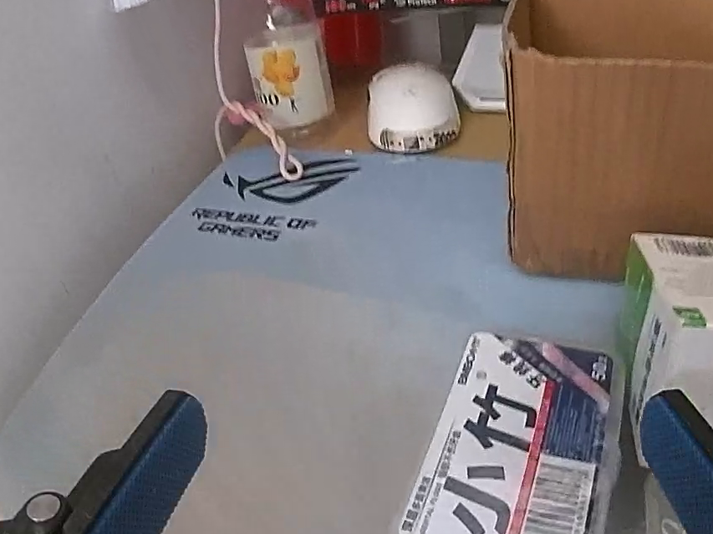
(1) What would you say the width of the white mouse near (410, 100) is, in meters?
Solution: 0.060 m
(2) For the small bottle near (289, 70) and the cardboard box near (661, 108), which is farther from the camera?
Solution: The small bottle
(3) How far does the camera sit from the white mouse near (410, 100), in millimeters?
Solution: 330 mm
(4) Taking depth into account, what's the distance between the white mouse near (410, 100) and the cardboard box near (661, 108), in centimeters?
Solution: 20.1 cm
